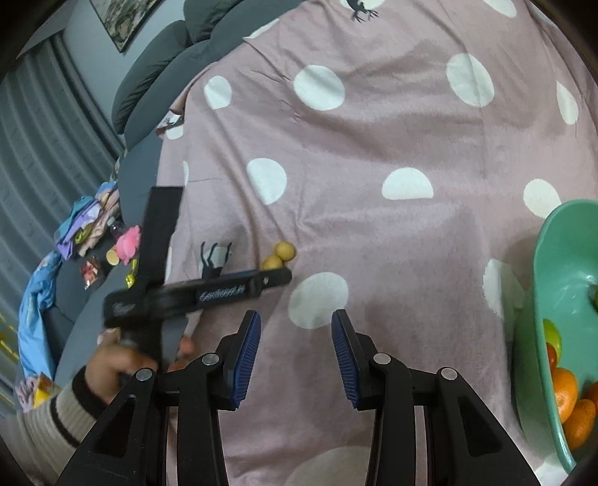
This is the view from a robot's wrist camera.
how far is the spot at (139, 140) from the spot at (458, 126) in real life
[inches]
~39.4 inches
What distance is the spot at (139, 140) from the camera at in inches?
About 26.5 inches from the camera.
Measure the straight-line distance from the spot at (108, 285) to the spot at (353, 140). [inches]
approx 34.7 inches
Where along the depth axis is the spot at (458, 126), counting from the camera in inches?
7.9 inches.
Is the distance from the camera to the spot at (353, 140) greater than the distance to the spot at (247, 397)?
Yes.
